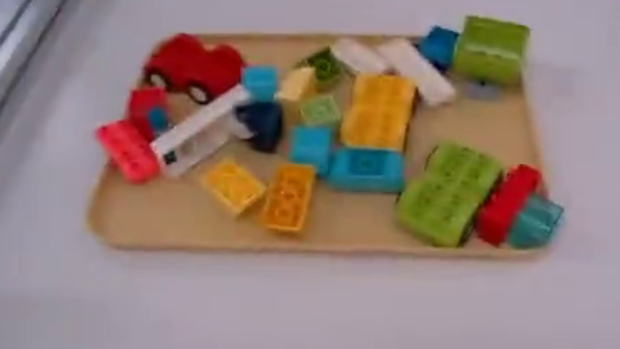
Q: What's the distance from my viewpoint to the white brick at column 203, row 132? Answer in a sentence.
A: The depth is 18.6in.
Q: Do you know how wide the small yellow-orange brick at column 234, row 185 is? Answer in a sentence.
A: I'd say 1.4in.
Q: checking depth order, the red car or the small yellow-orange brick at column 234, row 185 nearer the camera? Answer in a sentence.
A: I'd say the small yellow-orange brick.
